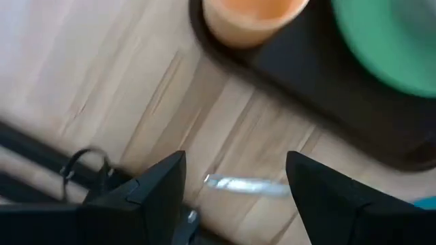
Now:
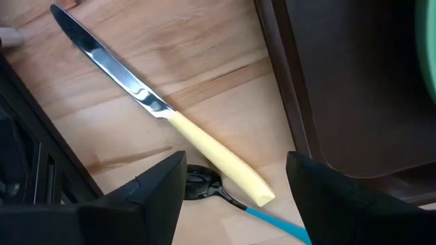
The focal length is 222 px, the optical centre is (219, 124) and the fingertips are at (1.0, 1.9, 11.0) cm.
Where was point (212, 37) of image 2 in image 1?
[283, 138]
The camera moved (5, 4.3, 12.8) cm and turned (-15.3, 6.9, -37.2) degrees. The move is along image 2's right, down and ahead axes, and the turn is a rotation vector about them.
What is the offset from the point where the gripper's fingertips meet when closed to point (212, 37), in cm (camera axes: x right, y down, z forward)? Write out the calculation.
Match in image 1: (283, 138)
Lens distortion: small
Corrected for the turn = (283, 138) rotated by (15.3, -6.9, 37.2) degrees = (254, 110)
Parallax in y = 110 - 37 = 73 px
Pixels from centre = 110 - 124 = -14 px
Depth = (focal length · move down - pixels from centre · move ahead) / parallax = (222 · 4.3 - (-14) · 12.8) / 73 = (954.6 - (-179.2)) / 73 = 1133.8 / 73 = 15.5 cm
Right of the camera = (x - centre x) · depth / focal length = (212 - 219) · 15.5 / 222 = -0.5 cm
Down from the camera = (y - centre y) · depth / focal length = (37 - 124) · 15.5 / 222 = -6.1 cm
From the fingertips = (right, down, depth) - fingertips = (-0.5, -6.1, 15.5) - (1.0, 1.9, 11.0) = (-1.5, -8.0, 4.5) cm
Between the fingers? no
